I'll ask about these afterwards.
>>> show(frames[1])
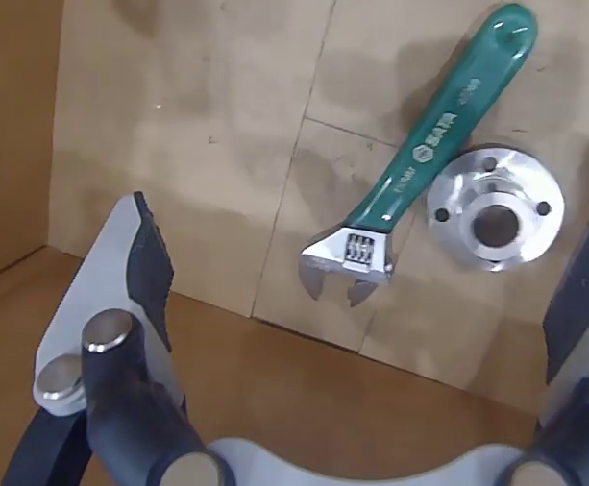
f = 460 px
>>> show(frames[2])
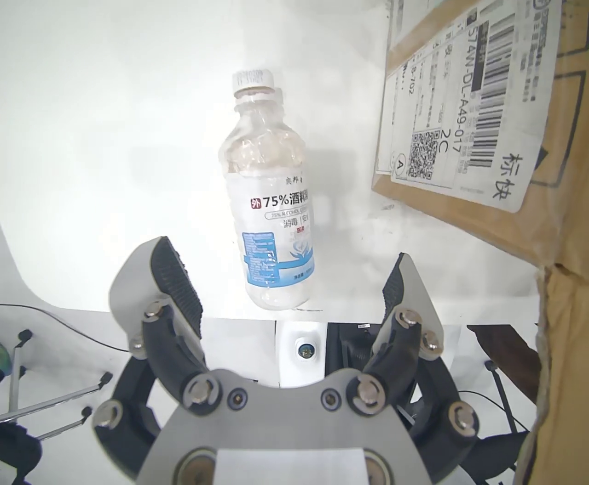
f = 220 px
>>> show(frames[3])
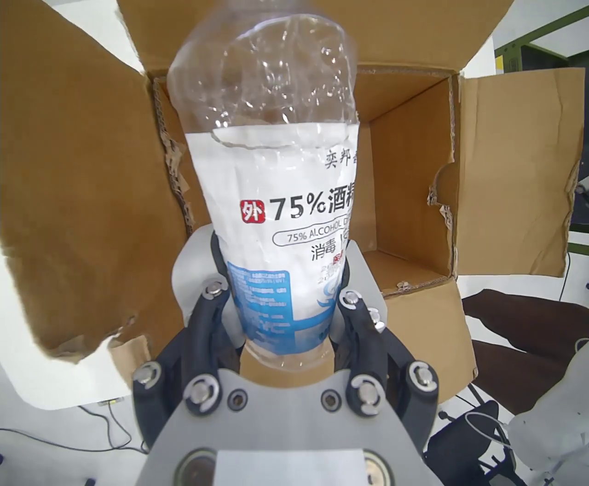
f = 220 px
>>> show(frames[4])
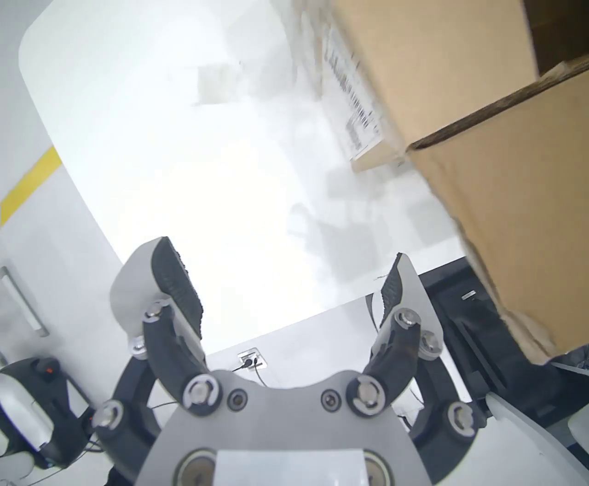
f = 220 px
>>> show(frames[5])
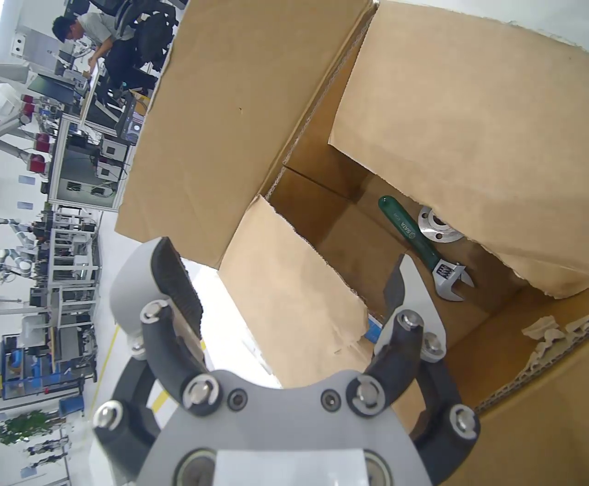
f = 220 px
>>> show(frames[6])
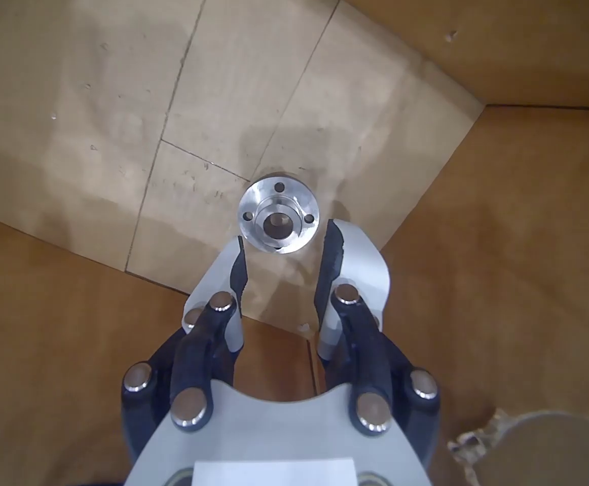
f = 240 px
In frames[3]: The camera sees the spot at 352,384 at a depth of 6.0 centimeters.
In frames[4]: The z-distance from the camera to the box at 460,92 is 10.9 centimeters.
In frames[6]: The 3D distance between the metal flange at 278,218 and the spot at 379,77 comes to 10.3 centimeters.
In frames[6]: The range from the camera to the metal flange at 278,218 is 16.1 centimeters.
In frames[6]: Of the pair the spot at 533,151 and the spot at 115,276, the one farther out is the spot at 115,276.
